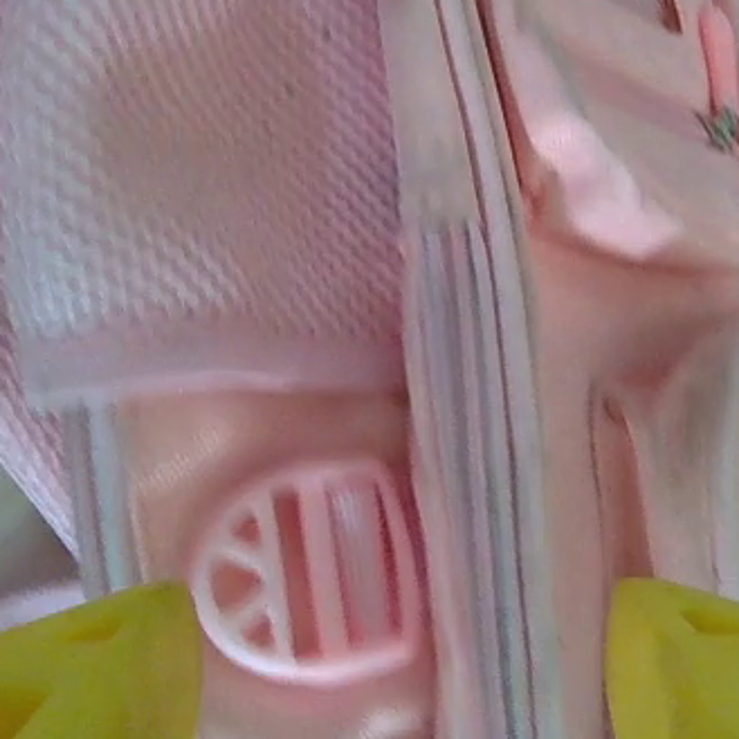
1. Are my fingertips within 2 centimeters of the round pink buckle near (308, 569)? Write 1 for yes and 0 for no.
0
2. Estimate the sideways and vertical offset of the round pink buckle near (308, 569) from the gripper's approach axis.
1.4 centimeters to the left, 2.3 centimeters down
